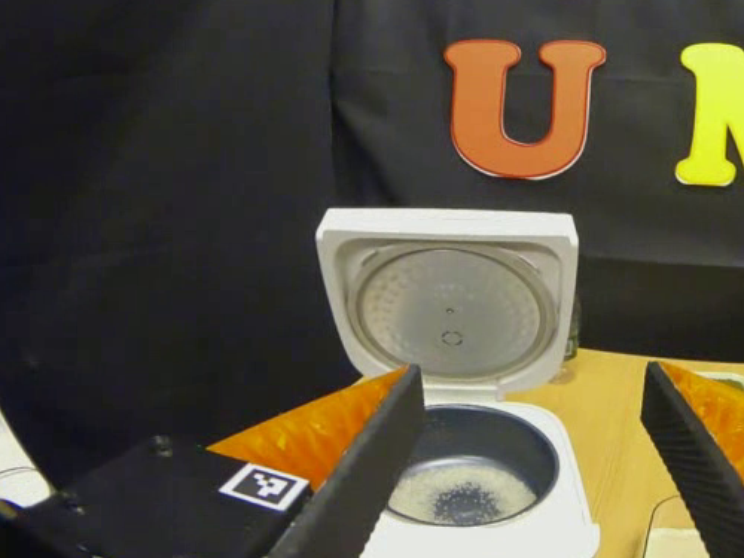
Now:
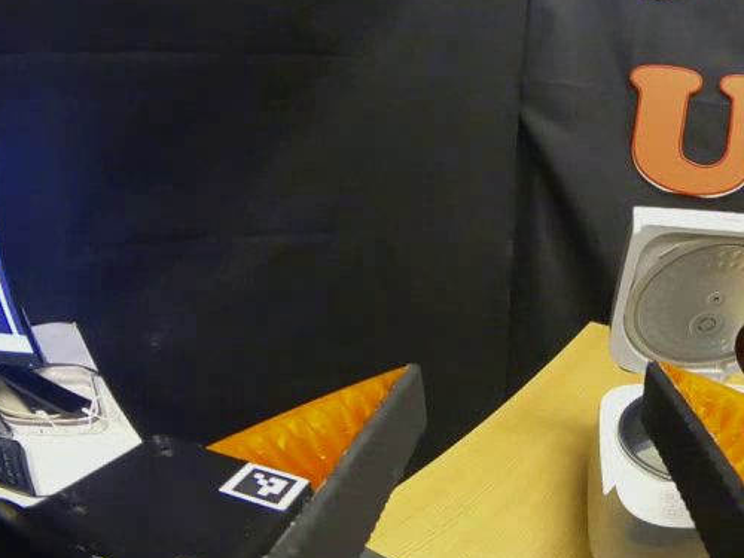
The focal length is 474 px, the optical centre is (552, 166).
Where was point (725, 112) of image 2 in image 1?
[547, 83]
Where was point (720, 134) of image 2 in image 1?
[544, 108]
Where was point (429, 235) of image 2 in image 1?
[252, 242]
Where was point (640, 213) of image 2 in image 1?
[332, 217]
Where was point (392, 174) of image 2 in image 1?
[202, 184]
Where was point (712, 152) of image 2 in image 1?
[535, 129]
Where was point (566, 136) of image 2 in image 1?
[384, 126]
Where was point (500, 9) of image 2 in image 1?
[307, 1]
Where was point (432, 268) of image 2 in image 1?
[262, 275]
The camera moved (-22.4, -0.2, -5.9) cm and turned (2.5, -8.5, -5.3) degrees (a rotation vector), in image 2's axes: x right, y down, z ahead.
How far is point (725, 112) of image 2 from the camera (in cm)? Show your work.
Same point in image 1: (547, 83)
Lens distortion: too large to triangulate
Estimated depth ≈ 93.4 cm
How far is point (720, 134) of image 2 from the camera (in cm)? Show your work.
Same point in image 1: (544, 108)
Lens distortion: too large to triangulate
Estimated depth ≈ 93.9 cm
